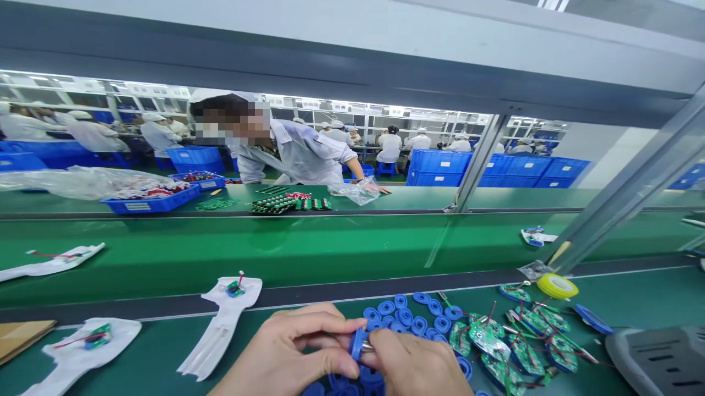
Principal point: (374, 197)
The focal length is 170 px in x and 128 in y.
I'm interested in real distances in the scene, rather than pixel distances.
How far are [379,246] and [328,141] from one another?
0.786m

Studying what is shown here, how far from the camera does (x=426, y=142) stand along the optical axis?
3.292 meters

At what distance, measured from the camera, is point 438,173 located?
1.966 metres

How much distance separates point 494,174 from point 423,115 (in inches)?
117.70

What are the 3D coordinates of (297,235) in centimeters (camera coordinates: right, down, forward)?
(-47.0, 30.9, 104.7)

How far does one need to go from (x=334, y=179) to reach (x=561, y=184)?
11.532ft

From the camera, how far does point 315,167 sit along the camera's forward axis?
1019mm

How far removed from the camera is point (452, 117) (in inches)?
148.59

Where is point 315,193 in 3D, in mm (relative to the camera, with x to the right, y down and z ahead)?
(-276, -23, 803)

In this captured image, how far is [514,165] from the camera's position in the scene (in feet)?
6.994

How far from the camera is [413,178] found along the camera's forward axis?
2131mm

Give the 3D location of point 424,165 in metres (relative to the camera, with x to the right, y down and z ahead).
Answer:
(0.553, -0.464, 1.907)

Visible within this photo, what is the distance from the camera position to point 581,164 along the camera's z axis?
2396 millimetres

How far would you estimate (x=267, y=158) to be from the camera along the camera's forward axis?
917 millimetres

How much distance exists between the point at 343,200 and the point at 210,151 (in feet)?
12.272

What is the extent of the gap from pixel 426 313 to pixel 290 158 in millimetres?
964

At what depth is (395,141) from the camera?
123.43 inches
